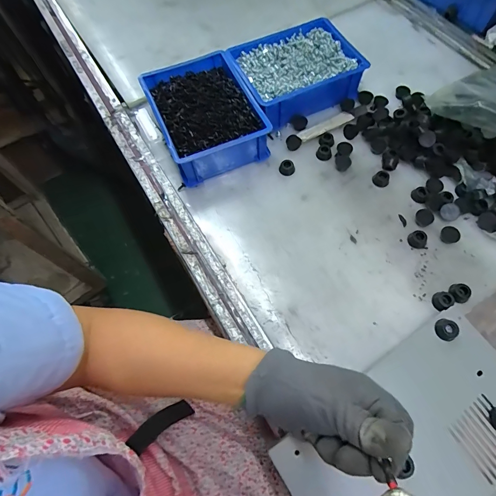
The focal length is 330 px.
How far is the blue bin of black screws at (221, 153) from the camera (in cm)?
53.4
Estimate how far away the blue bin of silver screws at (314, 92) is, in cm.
56.9
